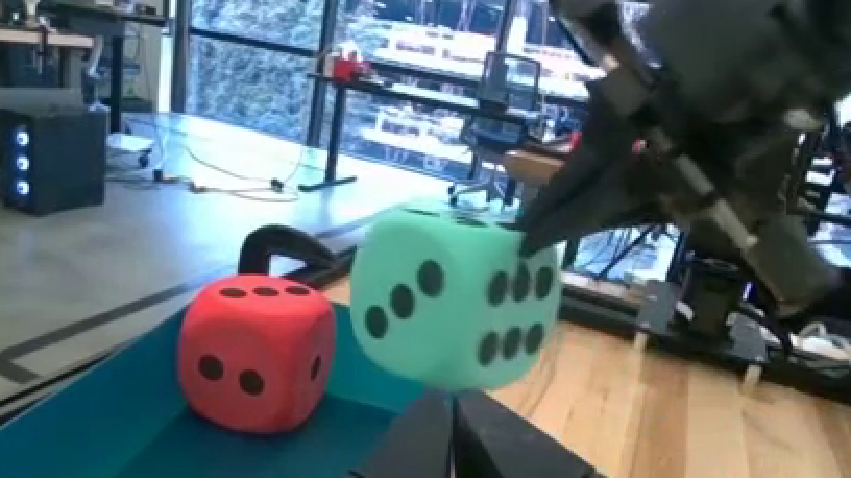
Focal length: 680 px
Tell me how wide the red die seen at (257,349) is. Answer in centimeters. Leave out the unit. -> 10.1
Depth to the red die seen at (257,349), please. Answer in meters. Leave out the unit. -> 0.397
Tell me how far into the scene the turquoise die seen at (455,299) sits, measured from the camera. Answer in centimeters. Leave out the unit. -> 30.6
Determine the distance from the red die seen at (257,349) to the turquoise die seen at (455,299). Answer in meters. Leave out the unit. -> 0.144
